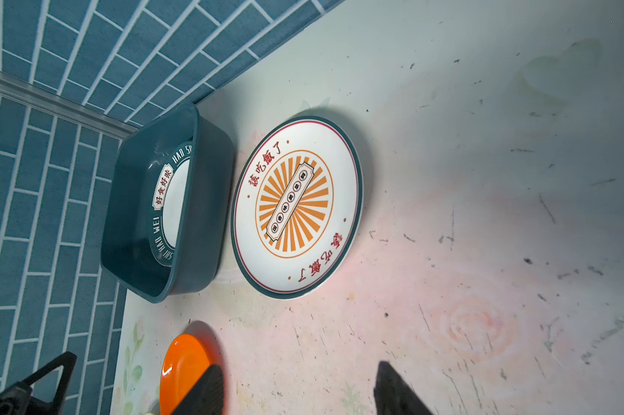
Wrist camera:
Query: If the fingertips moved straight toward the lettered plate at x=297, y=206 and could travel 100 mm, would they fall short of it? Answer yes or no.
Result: Yes
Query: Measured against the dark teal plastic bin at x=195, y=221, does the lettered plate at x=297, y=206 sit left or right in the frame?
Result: Right
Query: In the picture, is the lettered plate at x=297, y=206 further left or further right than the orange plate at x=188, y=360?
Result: Right
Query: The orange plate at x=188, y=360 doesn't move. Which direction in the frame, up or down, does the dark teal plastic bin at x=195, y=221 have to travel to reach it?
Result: Down
